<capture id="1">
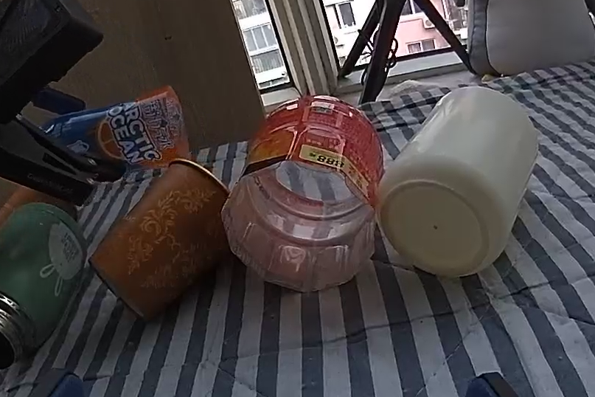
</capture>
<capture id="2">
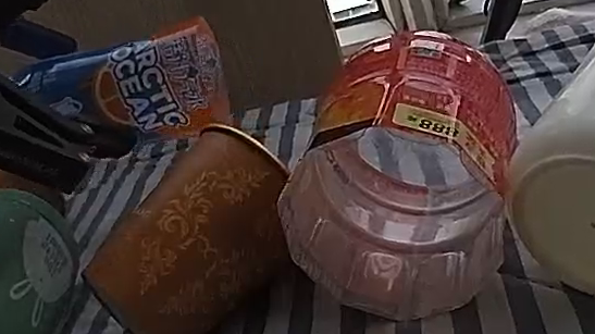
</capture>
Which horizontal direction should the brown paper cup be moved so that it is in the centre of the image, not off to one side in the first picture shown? Right
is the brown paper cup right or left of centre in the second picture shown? Left
